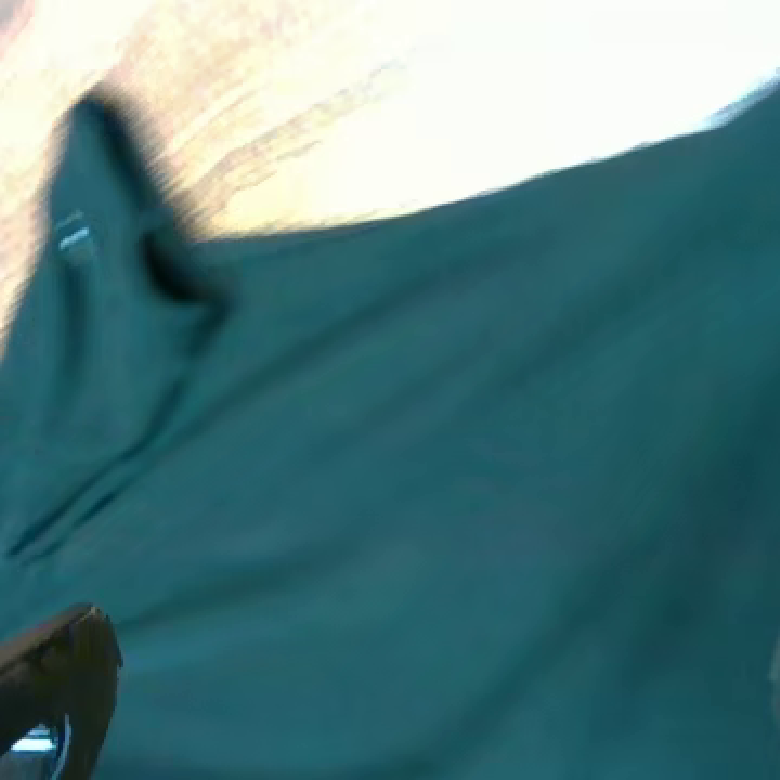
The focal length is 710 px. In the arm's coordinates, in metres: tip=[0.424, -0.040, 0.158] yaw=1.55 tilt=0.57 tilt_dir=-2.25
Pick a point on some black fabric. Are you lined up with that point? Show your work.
Black fabric: pixel (447, 462)
Where the gripper would land: (663, 450)
Error right in the picture ≈ -0.084 m
Error up in the picture ≈ -0.013 m
Picture right, in the arm's axes = (cos(yaw), sin(yaw)) = (cos(1.55), sin(1.55)) = (0.021, 1.000)
Picture up, in the arm's axes = (-sin(yaw), cos(yaw)) = (-1.000, 0.021)
Move = error right × picture right + error up × picture up = -0.084 × (0.021, 1.000) + (-0.013) × (-1.000, 0.021) = (0.011, -0.084) m
Goal = tip + move = (0.424, -0.040) + (0.011, -0.084) = (0.435, -0.124) m
Distance to move = √(0.011² + (-0.084)²) = 0.085 m
Lined up (within 0.02 m)? 0.085 ≥ 0.02, so no
